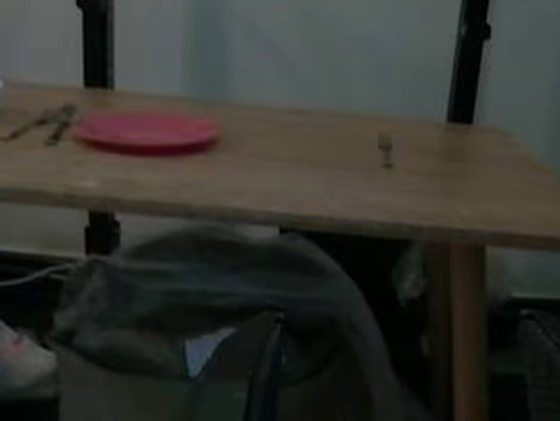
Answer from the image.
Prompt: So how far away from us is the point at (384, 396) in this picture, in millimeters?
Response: 1104

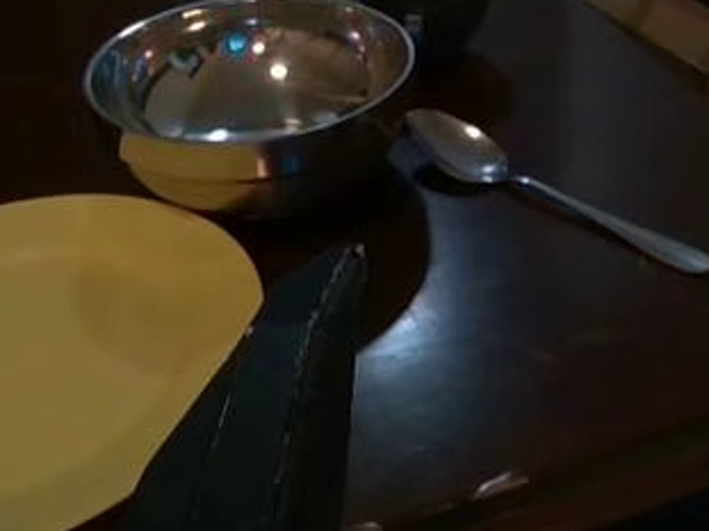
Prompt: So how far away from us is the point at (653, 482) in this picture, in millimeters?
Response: 361

